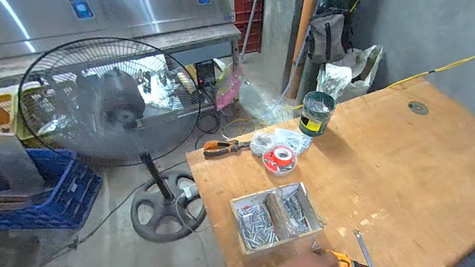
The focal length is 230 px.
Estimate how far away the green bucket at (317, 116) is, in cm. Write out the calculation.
Edges: (324, 92), (304, 134)
Physical size ≈ 17.3 cm
Size in the image = √((324 - 304)² + (134 - 92)²) = 47 px
Distance from the camera = focal length · physical size / size in the image = 230 · 17.3 / 47 = 84.7 cm
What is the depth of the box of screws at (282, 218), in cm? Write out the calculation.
Edges: (239, 245), (321, 221)
Physical size ≈ 23.5 cm
Size in the image = √((321 - 239)² + (245 - 221)²) = 85 px
Distance from the camera = focal length · physical size / size in the image = 230 · 23.5 / 85 = 63.6 cm
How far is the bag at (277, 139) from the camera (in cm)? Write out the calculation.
Edges: (250, 142), (311, 141)
Physical size ≈ 22.4 cm
Size in the image = √((311 - 250)² + (142 - 141)²) = 61 px
Distance from the camera = focal length · physical size / size in the image = 230 · 22.4 / 61 = 84.5 cm
